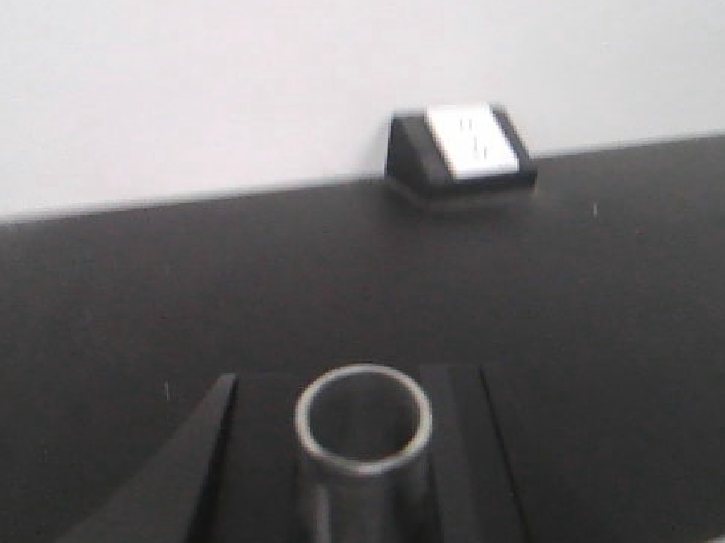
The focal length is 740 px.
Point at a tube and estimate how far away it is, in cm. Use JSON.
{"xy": [363, 414], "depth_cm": 10.0}
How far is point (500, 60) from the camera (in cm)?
83.4
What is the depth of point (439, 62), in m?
0.795
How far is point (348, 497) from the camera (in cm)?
8.6
